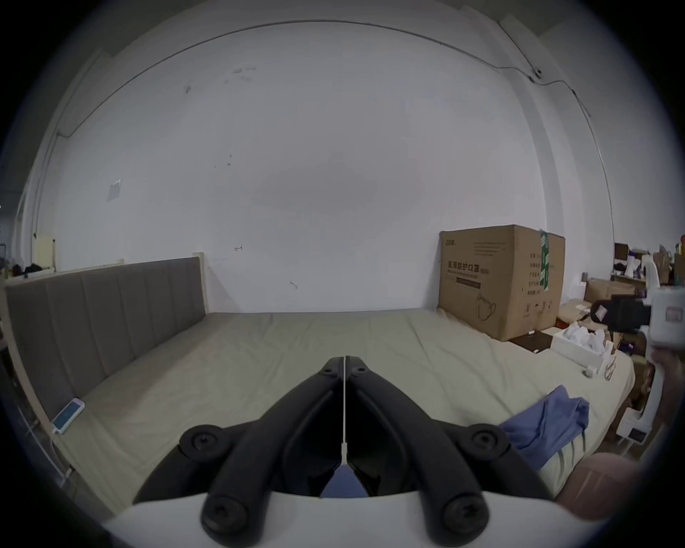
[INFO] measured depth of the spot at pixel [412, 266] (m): 1.22
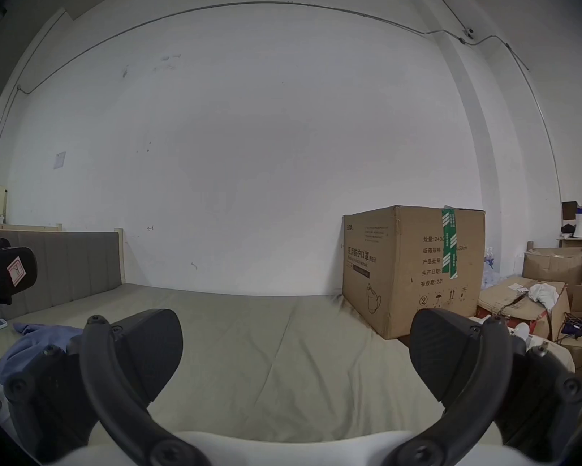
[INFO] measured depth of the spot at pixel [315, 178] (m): 1.24
